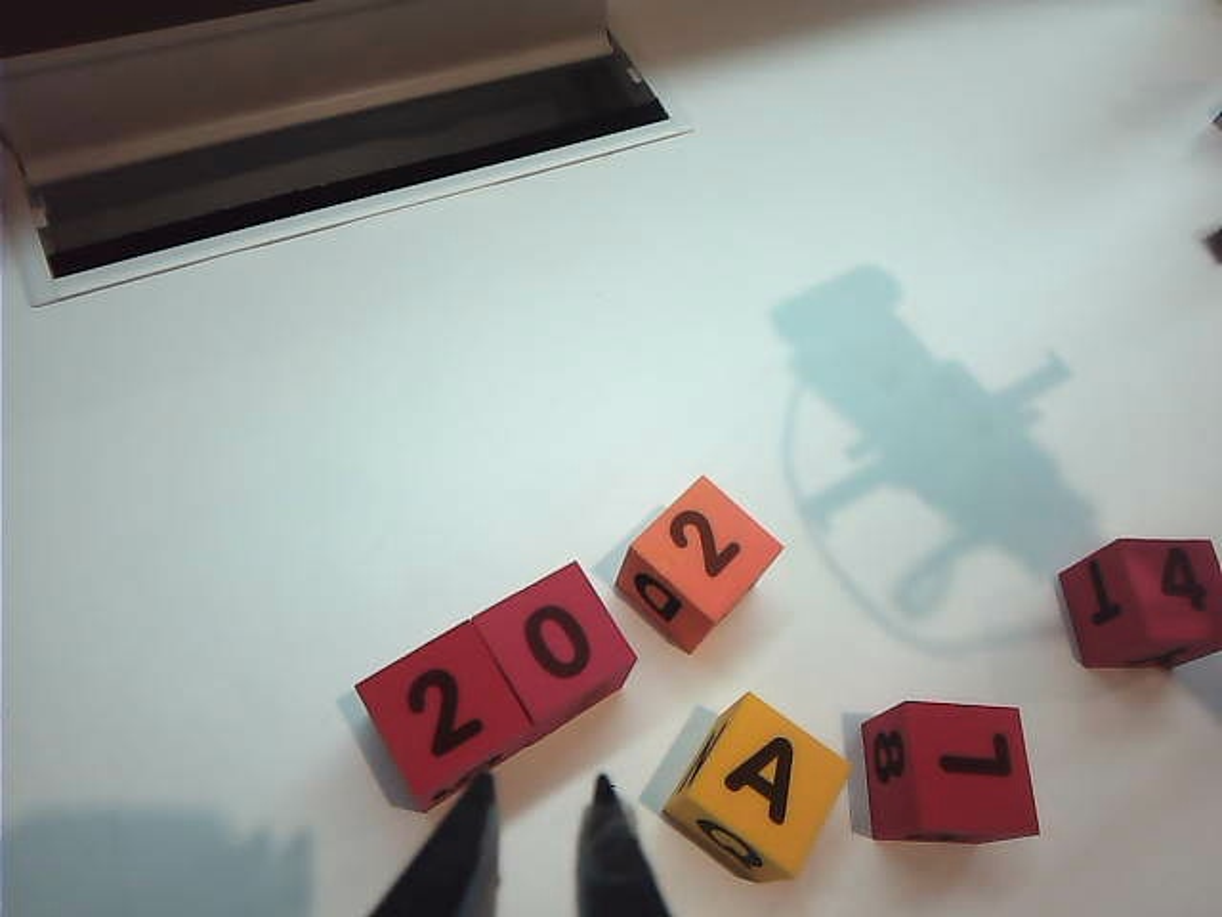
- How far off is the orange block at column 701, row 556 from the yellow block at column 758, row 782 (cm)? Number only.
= 9.5
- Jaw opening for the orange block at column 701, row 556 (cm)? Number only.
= 7.1
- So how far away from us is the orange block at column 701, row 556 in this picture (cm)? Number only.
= 38.2
